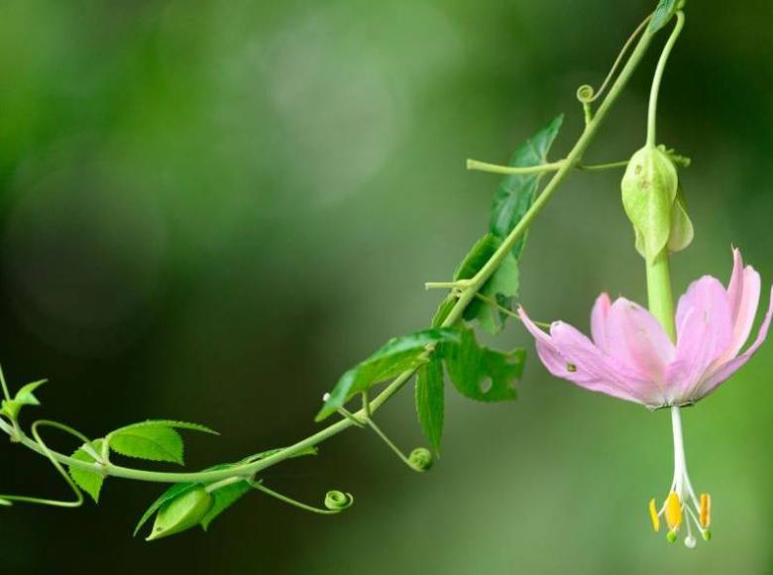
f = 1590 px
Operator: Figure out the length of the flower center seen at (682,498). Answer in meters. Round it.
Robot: 0.04 m
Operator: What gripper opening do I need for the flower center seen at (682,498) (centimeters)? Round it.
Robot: 2 cm
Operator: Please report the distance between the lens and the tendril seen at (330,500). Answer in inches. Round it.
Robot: 18 in
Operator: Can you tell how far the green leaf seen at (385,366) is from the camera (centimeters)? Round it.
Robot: 41 cm
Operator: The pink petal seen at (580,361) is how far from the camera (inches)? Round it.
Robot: 18 in
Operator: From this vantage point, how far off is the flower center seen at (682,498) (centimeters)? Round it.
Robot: 47 cm
